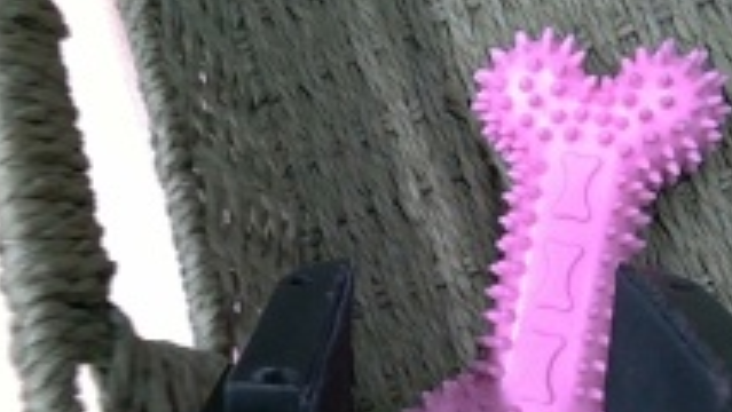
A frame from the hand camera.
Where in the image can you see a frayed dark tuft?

not in this picture

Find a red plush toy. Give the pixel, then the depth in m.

can't see any red plush toy

